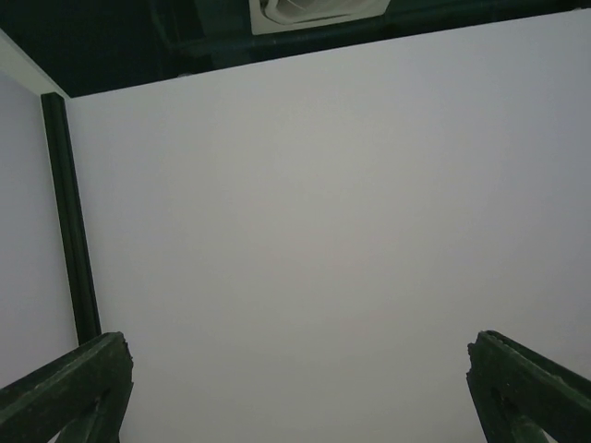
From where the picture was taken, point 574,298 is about 27.4 inches away.
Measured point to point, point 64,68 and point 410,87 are 47.1 inches apart.
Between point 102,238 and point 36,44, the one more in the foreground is point 102,238.
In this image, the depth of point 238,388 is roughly 25.5 inches.
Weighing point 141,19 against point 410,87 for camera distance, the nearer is point 410,87.
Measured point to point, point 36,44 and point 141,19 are 14.5 inches apart.
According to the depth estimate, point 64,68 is 49.1 inches from the camera.
